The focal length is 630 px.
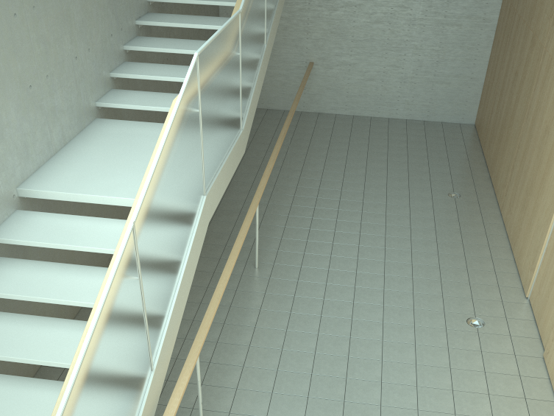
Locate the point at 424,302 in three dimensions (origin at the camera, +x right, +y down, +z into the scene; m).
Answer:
(1.60, 1.01, 6.76)

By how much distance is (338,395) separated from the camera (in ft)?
17.6

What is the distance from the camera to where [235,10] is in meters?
6.55

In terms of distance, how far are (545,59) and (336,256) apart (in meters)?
3.27

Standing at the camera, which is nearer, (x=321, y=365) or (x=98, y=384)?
(x=98, y=384)

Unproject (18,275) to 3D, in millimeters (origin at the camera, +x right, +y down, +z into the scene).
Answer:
(-1900, 491, 4637)

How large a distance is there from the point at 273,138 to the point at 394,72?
2569 mm

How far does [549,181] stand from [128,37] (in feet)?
15.9

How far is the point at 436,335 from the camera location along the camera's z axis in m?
6.23

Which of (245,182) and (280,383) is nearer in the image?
(280,383)

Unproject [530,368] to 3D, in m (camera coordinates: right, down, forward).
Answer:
(2.42, 1.49, 5.78)

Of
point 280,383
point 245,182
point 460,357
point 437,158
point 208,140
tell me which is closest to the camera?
point 208,140

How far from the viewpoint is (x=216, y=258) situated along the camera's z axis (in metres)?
7.53

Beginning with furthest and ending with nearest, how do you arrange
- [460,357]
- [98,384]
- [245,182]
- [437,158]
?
[437,158] > [245,182] > [460,357] > [98,384]

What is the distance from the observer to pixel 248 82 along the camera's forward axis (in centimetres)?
665

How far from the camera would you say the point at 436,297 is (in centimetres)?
686

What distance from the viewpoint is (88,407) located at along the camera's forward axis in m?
2.90

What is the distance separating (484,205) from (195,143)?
5.60 m

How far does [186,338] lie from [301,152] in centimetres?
526

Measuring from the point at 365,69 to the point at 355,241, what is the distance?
4988mm

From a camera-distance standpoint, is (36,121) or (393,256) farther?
(393,256)

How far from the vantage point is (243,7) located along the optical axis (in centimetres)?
618

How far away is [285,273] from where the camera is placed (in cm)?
725
